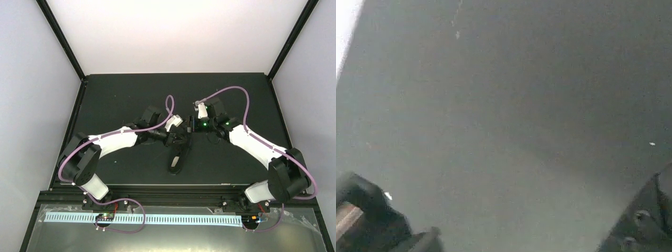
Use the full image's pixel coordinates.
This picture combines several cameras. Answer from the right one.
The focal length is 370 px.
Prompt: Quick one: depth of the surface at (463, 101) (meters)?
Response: 0.388 m

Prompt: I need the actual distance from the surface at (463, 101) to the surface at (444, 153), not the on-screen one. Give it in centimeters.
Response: 5.7 cm

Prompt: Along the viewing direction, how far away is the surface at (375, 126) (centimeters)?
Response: 50.7 cm

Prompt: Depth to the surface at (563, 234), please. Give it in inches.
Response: 10.8 in

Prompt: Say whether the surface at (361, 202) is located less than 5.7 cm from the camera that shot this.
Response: no

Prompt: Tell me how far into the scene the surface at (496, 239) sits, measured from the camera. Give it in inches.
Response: 12.6 in

